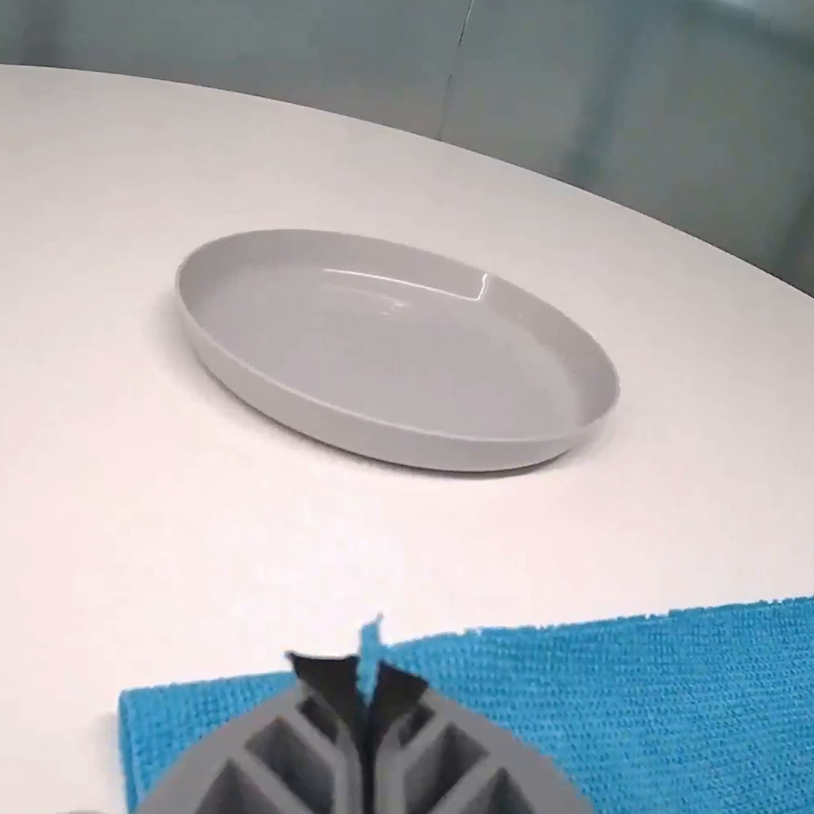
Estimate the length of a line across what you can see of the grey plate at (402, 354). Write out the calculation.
True size ≈ 17.9 cm
Opposite edges: (179, 302), (613, 404)
Apparent size = √((613 - 179)² + (404 - 302)²) = 446 px
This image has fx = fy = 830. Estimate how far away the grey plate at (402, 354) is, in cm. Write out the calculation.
Depth = focal length × true size / apparent size = 830 × 17.9 / 446 = 33.3 cm
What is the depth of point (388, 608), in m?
0.223
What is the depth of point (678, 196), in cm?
127.4
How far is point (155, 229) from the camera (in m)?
0.415
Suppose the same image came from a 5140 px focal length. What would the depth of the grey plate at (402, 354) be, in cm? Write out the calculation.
Depth = focal length × true size / apparent size = 5140 × 17.9 / 446 = 206.3 cm
